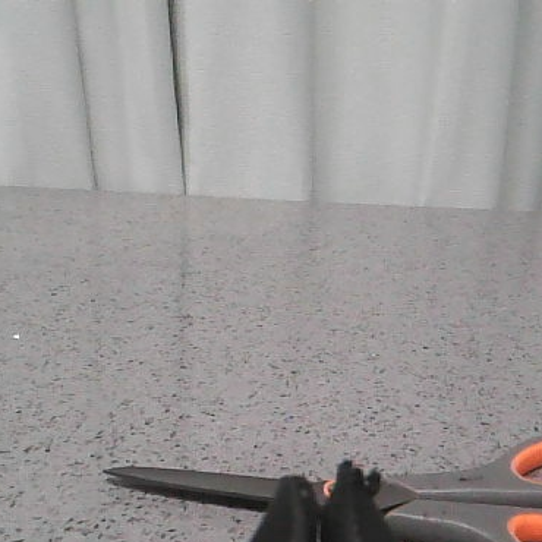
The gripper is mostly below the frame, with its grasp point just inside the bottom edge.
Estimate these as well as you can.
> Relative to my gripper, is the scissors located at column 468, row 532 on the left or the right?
right
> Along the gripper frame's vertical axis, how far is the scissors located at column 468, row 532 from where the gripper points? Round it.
7 cm down
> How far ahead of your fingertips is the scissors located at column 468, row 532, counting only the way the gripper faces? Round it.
about 9 cm
